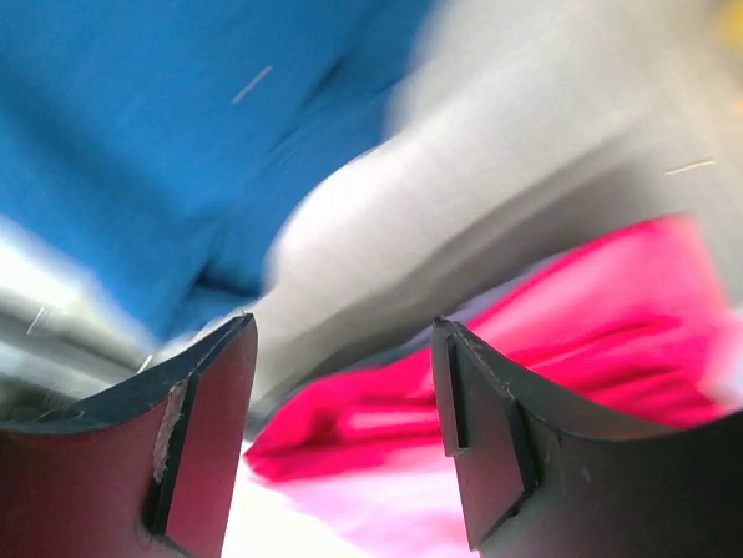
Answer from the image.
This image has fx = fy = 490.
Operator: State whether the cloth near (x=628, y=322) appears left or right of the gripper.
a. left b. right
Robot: b
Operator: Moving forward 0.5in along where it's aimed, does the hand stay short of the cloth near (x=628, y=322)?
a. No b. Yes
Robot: b
